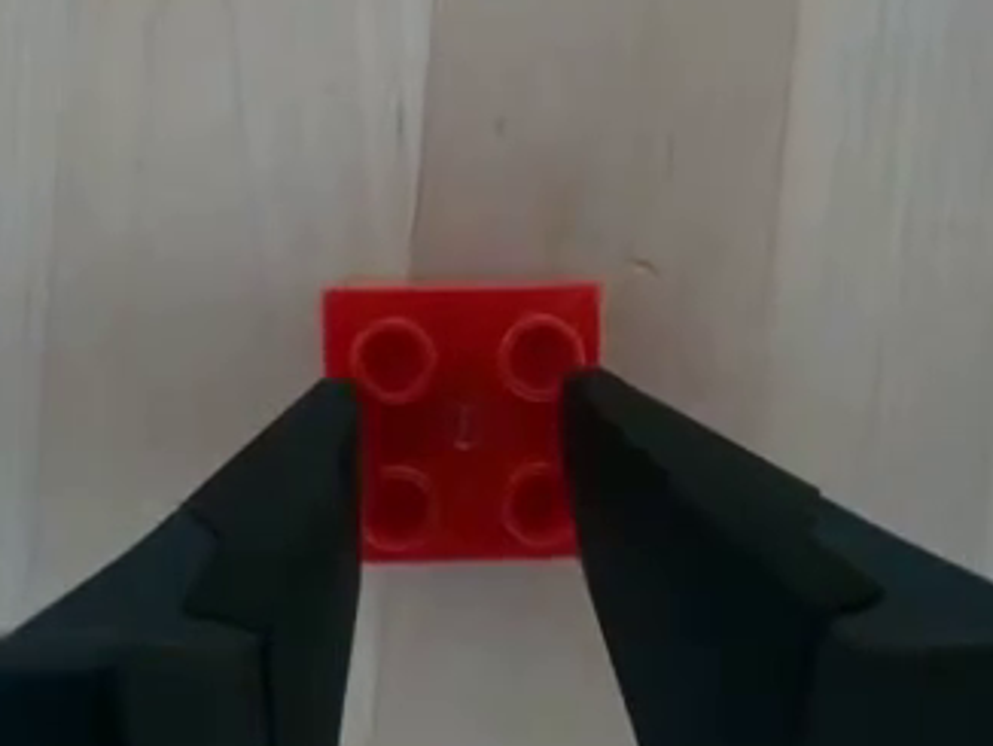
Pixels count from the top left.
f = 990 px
(1) How far off is the small red square block @ (464,397) from whoever took this picture? Tell me briefly.
Solution: 11.1 centimetres, roughly.
(2) What translation, sideways and vertical only, points the jaws at the small red square block @ (464,397)? Reply in plain English.
Solution: Needs 0.0 centimetres to the left and 0.3 centimetres up to point at the small red square block @ (464,397).
